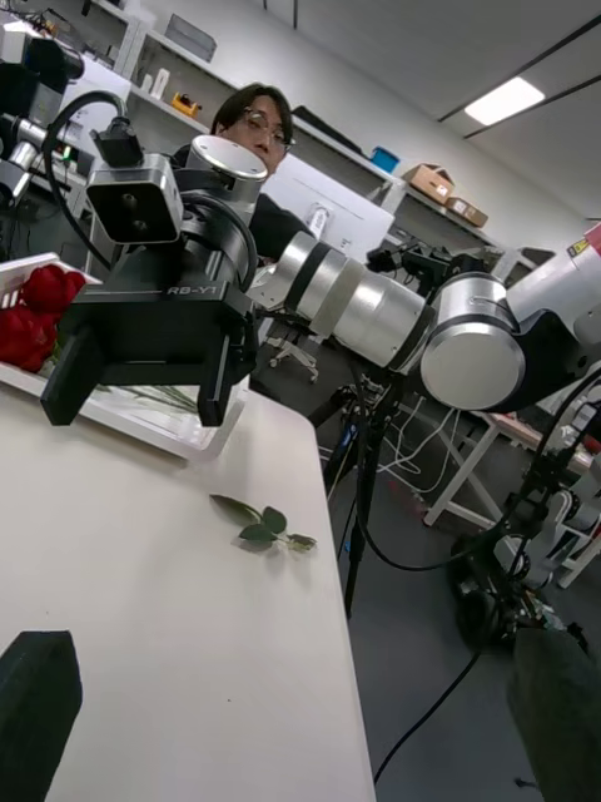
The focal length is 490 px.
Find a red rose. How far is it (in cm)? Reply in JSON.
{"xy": [24, 338], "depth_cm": 58.2}
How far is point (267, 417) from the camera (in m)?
0.97
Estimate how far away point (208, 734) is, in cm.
36.5
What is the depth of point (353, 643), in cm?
167.8
